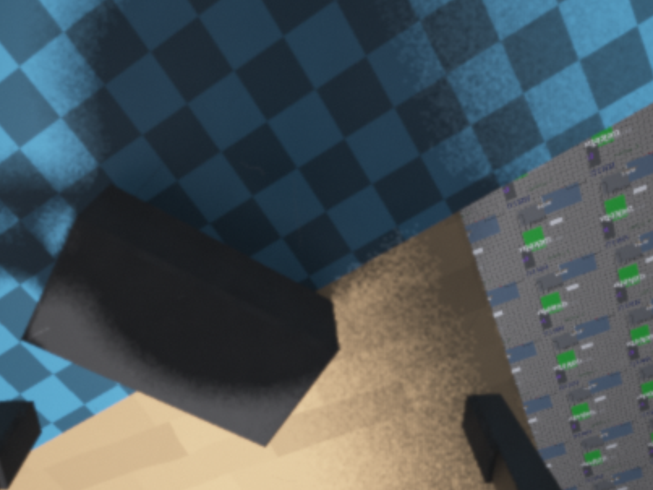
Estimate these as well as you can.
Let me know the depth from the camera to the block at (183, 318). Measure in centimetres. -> Approximately 12.3cm.
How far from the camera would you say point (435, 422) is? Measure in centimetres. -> Point (435, 422) sits about 17.5cm away.
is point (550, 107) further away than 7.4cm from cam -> Yes
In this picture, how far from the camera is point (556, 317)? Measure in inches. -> It's roughly 44.1in from the lens.
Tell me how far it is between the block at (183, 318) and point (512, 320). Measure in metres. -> About 1.086m.
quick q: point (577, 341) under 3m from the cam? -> Yes
